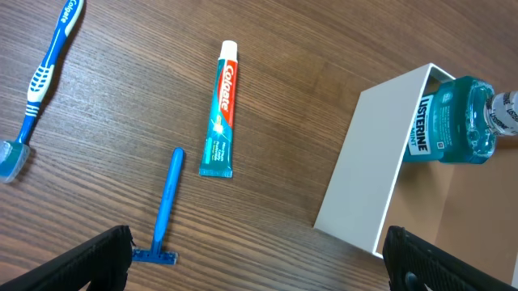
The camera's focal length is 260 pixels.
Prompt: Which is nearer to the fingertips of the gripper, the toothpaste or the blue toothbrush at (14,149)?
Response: Of the blue toothbrush at (14,149) and the toothpaste, the fingertips are closer to the toothpaste.

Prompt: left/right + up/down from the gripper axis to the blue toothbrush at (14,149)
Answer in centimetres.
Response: In the gripper's own frame, pointing the fingers straight at the blue toothbrush at (14,149) calls for a shift of 20.7 cm to the left and 2.8 cm down.

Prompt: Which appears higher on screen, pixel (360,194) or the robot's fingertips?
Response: In the image, pixel (360,194) appears higher than the robot's fingertips.

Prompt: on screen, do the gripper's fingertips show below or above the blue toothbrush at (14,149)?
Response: The gripper's fingertips appear below the blue toothbrush at (14,149) in the 2D image.

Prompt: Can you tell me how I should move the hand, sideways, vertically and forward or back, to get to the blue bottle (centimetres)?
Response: The displacement from the fingertips to the blue bottle in the end-effector frame is 16.8 cm to the right, 0.2 cm up and 12.9 cm forward.

